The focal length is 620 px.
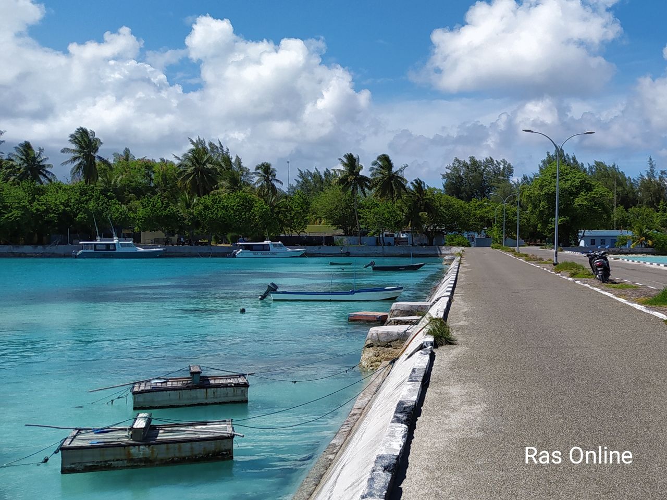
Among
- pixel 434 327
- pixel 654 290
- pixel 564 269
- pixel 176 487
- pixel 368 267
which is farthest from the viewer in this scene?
pixel 368 267

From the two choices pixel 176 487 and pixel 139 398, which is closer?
pixel 176 487

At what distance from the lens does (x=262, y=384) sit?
14445 millimetres

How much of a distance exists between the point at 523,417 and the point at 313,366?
10.1 meters

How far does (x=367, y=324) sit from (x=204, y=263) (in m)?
54.0

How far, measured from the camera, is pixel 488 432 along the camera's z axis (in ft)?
20.7

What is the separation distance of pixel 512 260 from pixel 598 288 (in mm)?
26810

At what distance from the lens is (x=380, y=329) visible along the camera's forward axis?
621 inches

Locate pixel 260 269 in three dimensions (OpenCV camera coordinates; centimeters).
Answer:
(-765, 206, 6519)

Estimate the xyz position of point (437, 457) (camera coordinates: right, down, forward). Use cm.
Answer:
(96, 192, 571)

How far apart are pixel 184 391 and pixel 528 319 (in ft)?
26.3

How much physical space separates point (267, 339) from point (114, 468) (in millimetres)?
12857

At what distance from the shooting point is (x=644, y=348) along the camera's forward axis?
1051cm

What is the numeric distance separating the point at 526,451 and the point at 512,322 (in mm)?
8665

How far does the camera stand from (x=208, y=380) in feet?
40.9

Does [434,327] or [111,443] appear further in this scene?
[434,327]

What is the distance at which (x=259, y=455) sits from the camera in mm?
9906

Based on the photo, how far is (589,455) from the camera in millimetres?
5570

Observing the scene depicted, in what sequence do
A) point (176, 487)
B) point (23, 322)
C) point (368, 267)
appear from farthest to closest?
point (368, 267) → point (23, 322) → point (176, 487)

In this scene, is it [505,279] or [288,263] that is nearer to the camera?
[505,279]

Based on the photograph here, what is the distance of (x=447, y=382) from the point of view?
8539mm

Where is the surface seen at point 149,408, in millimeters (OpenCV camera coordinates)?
(-3550, 3056, 11969)

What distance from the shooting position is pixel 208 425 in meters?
9.41
